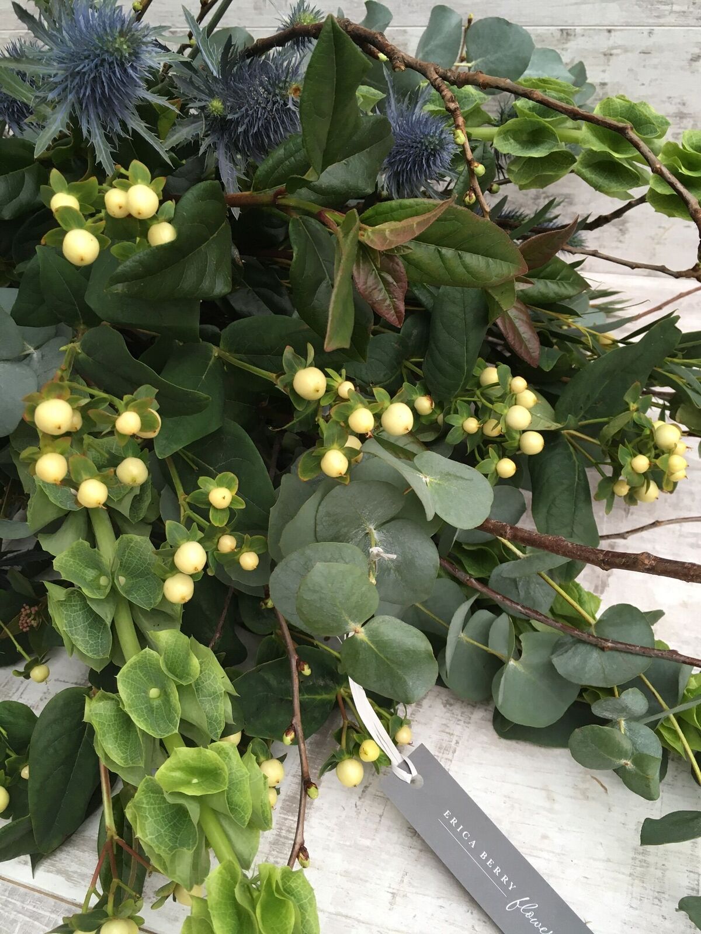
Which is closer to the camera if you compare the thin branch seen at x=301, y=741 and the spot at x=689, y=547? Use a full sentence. Looking at the thin branch seen at x=301, y=741 and the spot at x=689, y=547, the camera sits closer to the thin branch seen at x=301, y=741.
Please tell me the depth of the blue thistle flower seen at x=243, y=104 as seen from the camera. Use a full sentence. The distance from the camera to the blue thistle flower seen at x=243, y=104 is 33.3 centimeters.
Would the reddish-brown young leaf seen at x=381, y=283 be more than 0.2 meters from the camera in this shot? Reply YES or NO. YES
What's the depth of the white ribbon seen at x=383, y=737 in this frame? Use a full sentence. The estimated depth of the white ribbon seen at x=383, y=737 from the camera is 36.3 centimeters.
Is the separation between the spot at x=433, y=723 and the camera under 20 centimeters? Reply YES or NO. NO
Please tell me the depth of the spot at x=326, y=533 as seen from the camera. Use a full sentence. The distance between the lens and the spot at x=326, y=533 is 33.1 centimeters.
